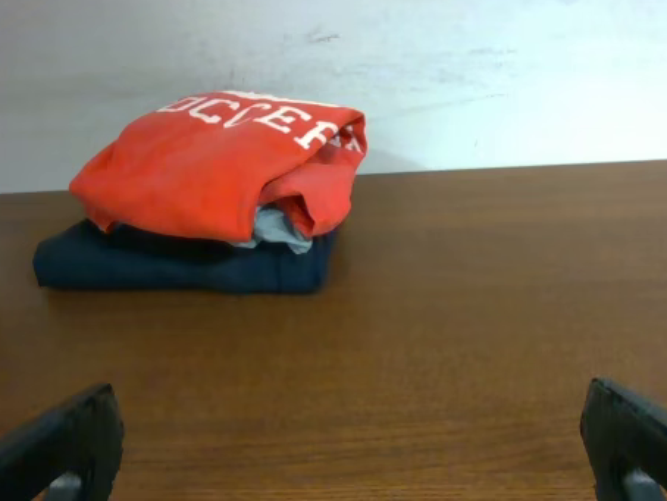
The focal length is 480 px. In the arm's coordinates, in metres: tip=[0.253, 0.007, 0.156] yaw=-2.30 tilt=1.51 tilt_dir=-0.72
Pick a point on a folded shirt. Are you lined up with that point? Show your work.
Folded shirt: pixel (215, 171)
Where the gripper would land if it went straight down: below the image
Offset right in the image ≈ -0.110 m
Offset up in the image ≈ 0.270 m
Image right, in the arm's axes = (cos(yaw), sin(yaw)) = (cos(-2.30), sin(-2.30)) = (-0.666, -0.746)
Image up, in the arm's axes = (-sin(yaw), cos(yaw)) = (0.746, -0.666)
Move = offset right × image right + offset up × image up = -0.110 × (-0.666, -0.746) + 0.270 × (0.746, -0.666) = (0.275, -0.098) m
Target = tip + move = (0.253, 0.007) + (0.275, -0.098) = (0.528, -0.091) m
Distance to move = √(0.275² + (-0.098)²) = 0.292 m
Lined up (within 0.02 m)? 0.292 ≥ 0.02, so no
